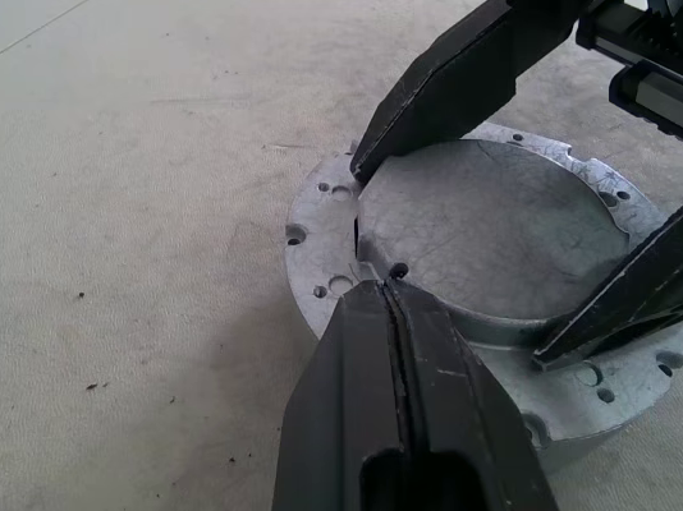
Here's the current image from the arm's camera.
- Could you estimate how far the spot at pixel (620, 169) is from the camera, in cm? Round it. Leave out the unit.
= 18
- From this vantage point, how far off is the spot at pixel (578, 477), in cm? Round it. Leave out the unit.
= 11
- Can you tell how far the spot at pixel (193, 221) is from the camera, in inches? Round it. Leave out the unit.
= 7
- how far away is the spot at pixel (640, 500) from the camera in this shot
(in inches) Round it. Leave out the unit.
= 4
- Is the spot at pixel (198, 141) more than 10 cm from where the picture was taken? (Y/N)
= Y
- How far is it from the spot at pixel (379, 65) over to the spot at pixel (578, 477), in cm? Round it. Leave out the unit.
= 18
